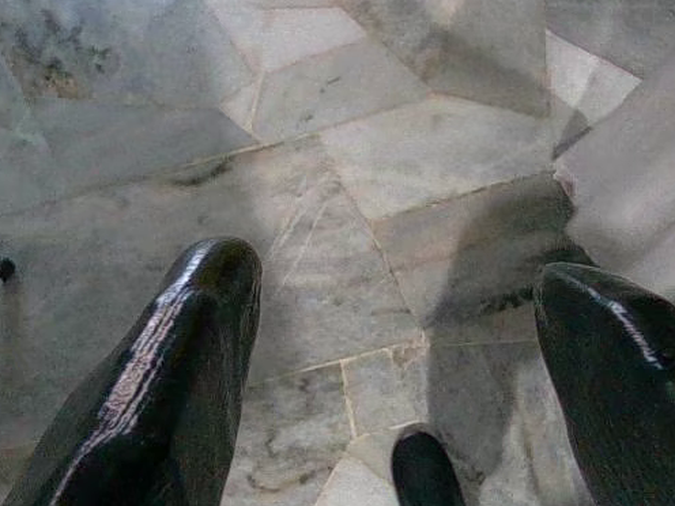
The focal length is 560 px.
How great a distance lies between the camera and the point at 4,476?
0.668m

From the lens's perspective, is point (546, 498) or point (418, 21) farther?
point (418, 21)

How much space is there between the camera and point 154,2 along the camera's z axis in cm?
85.2

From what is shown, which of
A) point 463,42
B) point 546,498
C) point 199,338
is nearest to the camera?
point 199,338

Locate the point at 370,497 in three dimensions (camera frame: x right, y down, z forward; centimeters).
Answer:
(3.8, 27.7, 62.7)

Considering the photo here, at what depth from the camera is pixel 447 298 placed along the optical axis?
68.5cm

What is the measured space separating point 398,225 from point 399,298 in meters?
0.098

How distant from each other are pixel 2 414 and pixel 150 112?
437 millimetres

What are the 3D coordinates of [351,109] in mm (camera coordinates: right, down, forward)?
(20, -204, 774)

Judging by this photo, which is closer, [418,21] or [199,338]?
[199,338]

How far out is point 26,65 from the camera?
0.836 metres

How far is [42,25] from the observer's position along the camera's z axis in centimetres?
85.4

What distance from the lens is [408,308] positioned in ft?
2.248

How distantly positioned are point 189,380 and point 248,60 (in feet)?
2.662

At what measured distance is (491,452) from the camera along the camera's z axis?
63.0 cm

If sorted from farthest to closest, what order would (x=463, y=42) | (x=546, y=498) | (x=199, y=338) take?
(x=463, y=42)
(x=546, y=498)
(x=199, y=338)

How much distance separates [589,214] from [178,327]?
2.240ft

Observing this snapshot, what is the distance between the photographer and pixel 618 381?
0.071 metres

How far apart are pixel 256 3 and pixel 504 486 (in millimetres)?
753

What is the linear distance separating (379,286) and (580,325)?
0.615 m

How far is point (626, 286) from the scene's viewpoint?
0.258 feet

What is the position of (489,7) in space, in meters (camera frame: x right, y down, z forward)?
(0.228, -0.370, 0.803)
